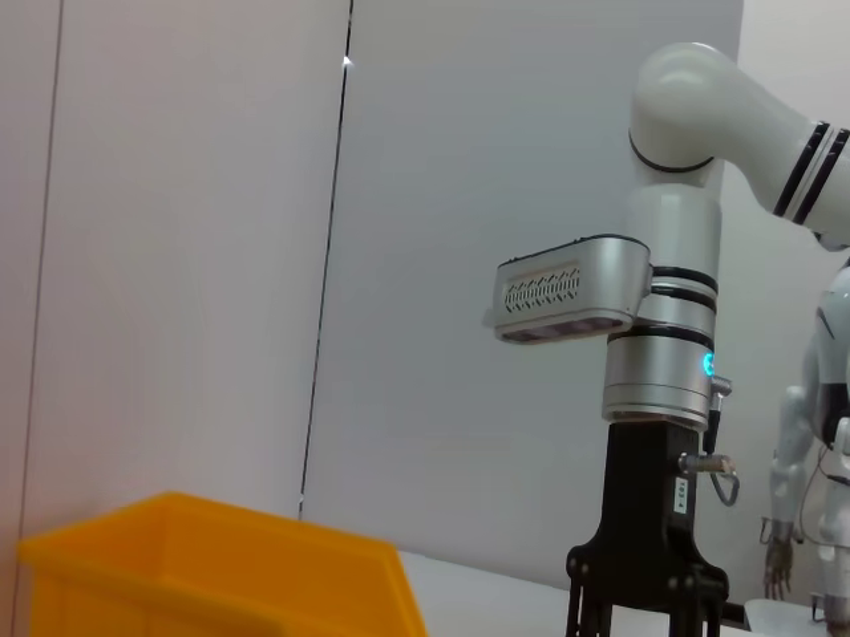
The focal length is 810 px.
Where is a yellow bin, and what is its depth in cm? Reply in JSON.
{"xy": [175, 564], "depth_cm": 58.5}
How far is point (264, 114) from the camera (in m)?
0.742
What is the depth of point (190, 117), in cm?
64.1
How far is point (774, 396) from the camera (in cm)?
245.2
